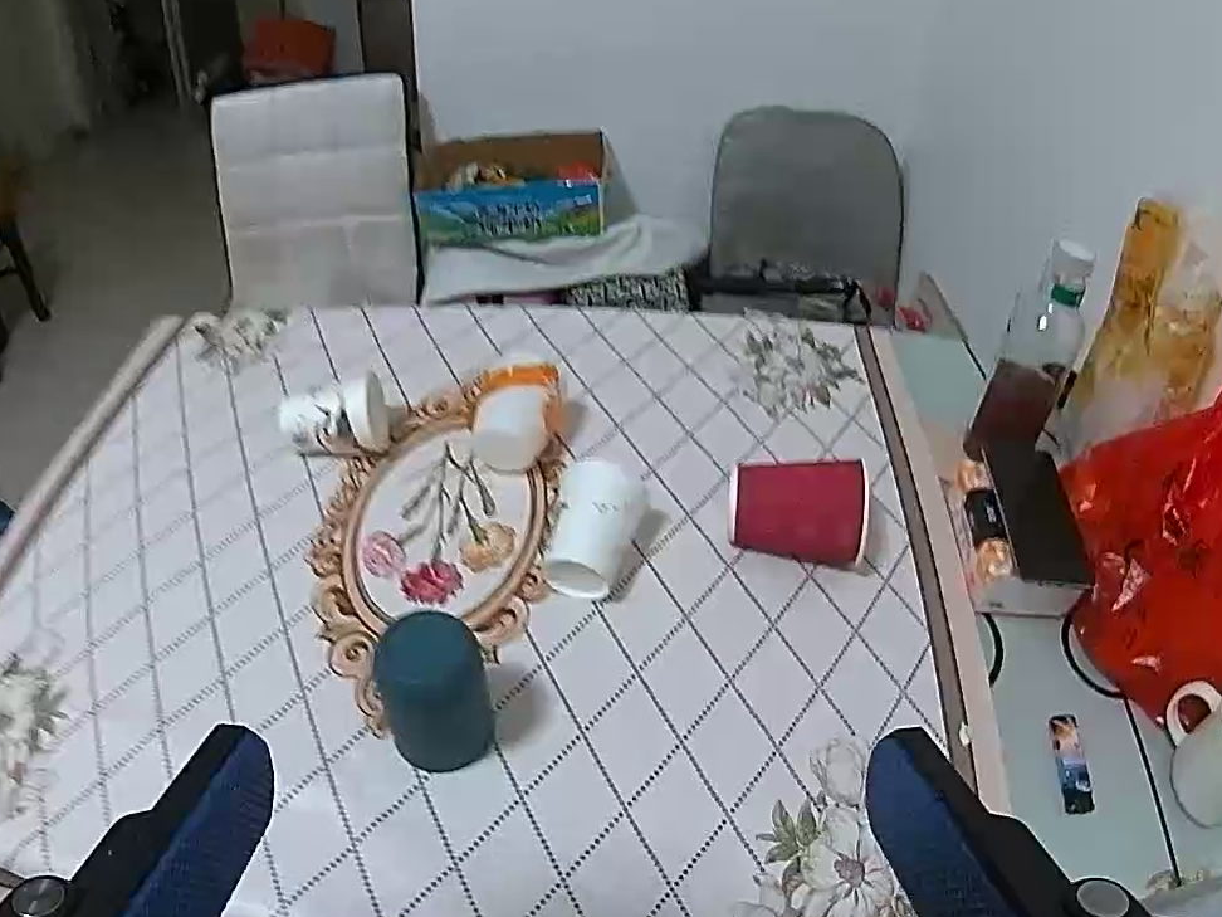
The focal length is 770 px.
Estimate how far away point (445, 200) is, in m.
1.318
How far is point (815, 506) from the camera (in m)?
0.630
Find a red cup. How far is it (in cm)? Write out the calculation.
Position in the image: (798, 511)
Edge pixels: (729, 513), (868, 513)
Apparent size = 868 - 729 = 139 px
Actual size ~ 12.1 cm
Distance = focal length * actual size / apparent size = 770 * 12.1 / 139 = 67.0 cm
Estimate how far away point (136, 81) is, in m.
4.054
